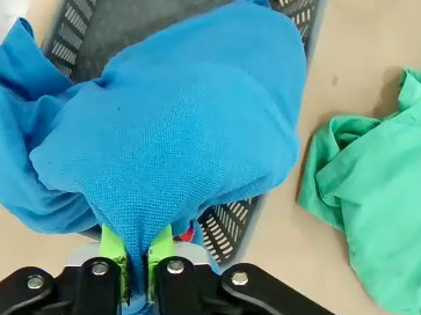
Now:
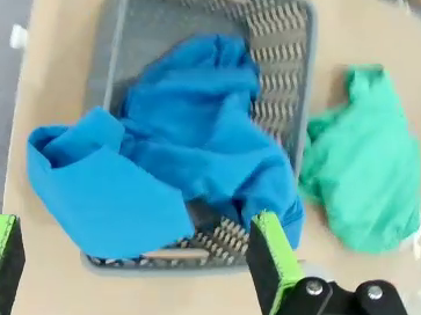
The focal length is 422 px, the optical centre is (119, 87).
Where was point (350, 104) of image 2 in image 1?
[399, 113]
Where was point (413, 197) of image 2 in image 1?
out of view
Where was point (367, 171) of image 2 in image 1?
[403, 199]
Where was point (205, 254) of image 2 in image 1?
hidden
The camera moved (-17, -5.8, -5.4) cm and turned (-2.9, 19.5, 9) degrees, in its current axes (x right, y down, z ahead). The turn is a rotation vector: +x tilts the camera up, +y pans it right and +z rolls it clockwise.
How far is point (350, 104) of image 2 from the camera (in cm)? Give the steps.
In image 1: (399, 113)
Lens distortion: too large to triangulate
Depth ~ 55.0 cm
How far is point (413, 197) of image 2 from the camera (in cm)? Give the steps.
In image 1: out of view, so can't triangulate
Depth ~ 55.3 cm
